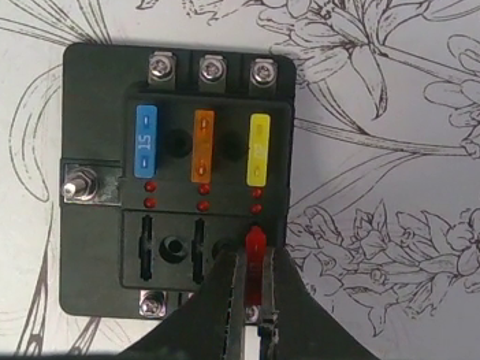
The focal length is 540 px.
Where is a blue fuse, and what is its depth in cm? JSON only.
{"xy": [148, 114], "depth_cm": 14.9}
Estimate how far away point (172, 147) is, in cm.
15.5
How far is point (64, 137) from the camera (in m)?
0.164
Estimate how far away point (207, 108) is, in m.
0.153
